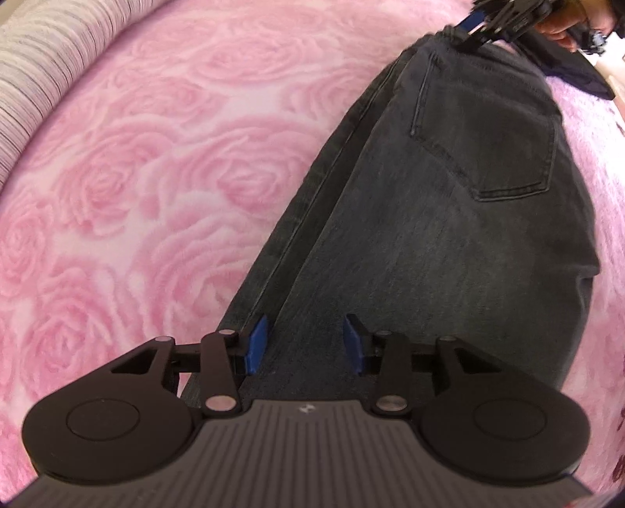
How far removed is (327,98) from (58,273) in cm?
29.4

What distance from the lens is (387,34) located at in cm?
30.8

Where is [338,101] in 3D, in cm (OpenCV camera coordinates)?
(2.7, -14.9, 25.2)

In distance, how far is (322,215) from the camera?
18.5 cm

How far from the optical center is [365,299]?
0.562 ft

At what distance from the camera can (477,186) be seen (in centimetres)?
20.4

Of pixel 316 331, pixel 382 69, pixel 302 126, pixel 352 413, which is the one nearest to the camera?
pixel 352 413

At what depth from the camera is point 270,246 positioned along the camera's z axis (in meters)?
0.179

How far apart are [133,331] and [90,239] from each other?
0.300ft

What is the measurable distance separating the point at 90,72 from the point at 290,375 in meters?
0.468

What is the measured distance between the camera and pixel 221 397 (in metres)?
0.065

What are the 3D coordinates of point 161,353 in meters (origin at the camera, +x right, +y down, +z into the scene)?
(-0.048, 0.031, 0.084)

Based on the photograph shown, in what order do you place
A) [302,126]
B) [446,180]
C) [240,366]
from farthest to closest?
[302,126]
[446,180]
[240,366]

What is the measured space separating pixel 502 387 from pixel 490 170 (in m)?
0.208

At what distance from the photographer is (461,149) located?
212 mm

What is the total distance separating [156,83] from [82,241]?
194 mm

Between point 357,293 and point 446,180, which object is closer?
point 357,293

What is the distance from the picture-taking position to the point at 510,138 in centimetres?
21.3

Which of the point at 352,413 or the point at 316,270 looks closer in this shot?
the point at 352,413

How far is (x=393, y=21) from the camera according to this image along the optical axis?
32.6cm

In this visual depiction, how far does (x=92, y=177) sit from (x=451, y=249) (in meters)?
0.311

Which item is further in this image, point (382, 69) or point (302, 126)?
point (382, 69)

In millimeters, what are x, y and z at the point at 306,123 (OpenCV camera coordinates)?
(-4, -117, 240)
